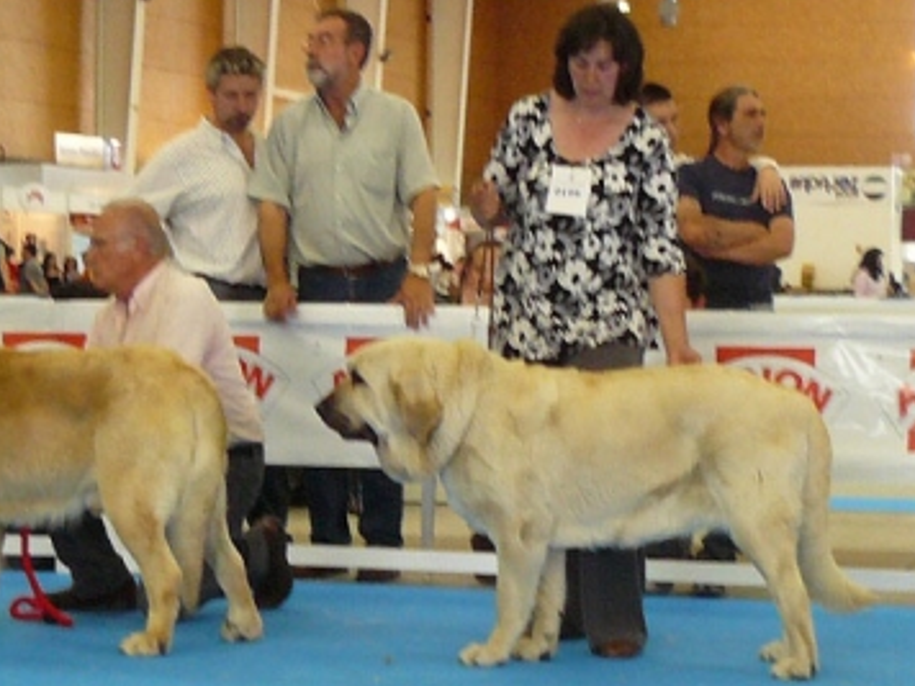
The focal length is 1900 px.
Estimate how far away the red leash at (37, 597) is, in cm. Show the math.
Edges: (20, 529), (69, 627)
True size ≈ 30.4 cm
Apparent size = √((69 − 20)² + (627 − 529)²) = 110 px
Distance from the camera = focal length × true size ÷ apparent size = 1900 × 30.4 ÷ 110 = 525.1 cm
